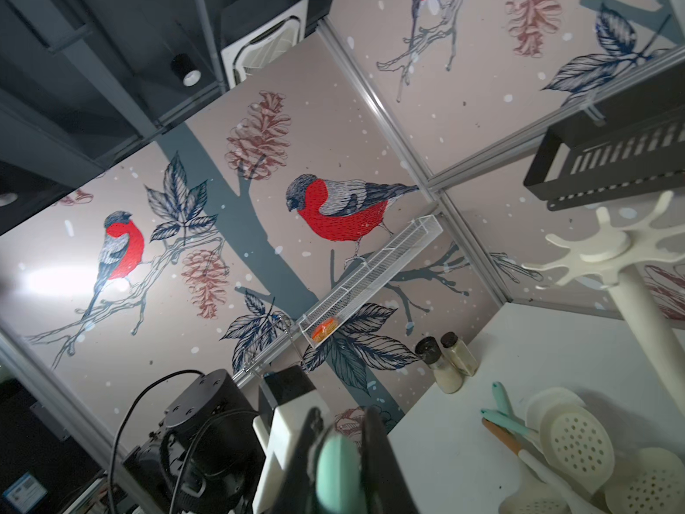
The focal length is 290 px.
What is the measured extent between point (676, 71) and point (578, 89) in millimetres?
152

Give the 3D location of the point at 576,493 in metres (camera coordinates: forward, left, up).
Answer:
(0.410, -0.319, -0.301)

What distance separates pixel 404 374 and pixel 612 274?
2.492 feet

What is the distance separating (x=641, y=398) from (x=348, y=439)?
2.164ft

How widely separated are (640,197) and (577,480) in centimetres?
44.6

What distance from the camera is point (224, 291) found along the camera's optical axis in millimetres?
763

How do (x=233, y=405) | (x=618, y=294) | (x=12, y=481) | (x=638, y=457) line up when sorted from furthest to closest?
(x=12, y=481) → (x=638, y=457) → (x=233, y=405) → (x=618, y=294)

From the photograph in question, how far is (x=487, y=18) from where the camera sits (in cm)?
52.3

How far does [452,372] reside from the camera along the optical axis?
2.495ft

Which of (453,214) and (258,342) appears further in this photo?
(453,214)

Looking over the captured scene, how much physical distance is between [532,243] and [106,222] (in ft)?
3.453

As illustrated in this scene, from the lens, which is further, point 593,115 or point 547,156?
point 547,156

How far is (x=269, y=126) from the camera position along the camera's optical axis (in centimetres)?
79.7

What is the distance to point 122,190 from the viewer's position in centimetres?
70.2

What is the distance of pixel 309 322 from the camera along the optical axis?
2.446 ft

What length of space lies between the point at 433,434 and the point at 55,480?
0.904 metres

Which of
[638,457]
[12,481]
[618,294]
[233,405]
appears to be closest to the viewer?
[618,294]

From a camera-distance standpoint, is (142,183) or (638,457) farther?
(142,183)

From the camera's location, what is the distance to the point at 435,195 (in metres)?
0.887

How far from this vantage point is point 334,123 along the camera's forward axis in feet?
2.756

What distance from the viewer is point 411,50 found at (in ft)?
2.224

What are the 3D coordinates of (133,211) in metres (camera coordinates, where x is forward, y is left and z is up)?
(0.708, 0.509, 0.105)

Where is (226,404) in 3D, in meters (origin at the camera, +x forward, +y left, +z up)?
(0.250, 0.099, -0.116)
